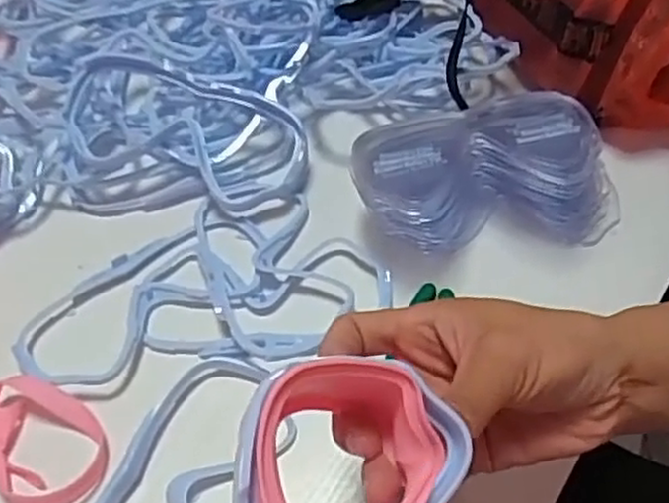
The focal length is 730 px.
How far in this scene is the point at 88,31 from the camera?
0.569 metres

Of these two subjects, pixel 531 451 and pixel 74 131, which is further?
pixel 74 131

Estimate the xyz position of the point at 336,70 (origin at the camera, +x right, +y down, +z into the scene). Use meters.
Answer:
(0.004, -0.126, 0.530)

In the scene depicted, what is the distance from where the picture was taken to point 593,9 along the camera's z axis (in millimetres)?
452

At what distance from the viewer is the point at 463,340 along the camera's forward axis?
0.284 meters

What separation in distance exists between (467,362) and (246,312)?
0.623 ft

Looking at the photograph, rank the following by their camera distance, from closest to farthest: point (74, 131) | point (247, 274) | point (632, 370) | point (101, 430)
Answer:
point (632, 370), point (101, 430), point (247, 274), point (74, 131)

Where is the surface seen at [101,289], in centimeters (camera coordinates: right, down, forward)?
(-13.5, 2.3, 45.7)

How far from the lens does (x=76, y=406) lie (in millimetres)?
405

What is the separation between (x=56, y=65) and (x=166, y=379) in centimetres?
27.6

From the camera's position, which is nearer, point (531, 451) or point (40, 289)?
point (531, 451)

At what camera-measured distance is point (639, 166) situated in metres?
0.487

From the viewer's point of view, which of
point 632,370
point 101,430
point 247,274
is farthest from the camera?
point 247,274

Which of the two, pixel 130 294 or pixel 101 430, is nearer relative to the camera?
pixel 101 430

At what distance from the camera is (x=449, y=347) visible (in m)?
0.291

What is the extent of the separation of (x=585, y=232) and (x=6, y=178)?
381mm

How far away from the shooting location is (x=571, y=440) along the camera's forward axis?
11.09 inches

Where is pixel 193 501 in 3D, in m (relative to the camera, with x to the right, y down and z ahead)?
(-0.067, 0.123, 0.365)

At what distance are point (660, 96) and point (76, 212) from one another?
38.8cm

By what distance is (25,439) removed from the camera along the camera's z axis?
40.3 centimetres

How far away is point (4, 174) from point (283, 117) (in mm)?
190

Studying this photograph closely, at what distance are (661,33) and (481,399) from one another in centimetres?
29.3

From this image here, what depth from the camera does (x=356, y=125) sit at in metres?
0.512
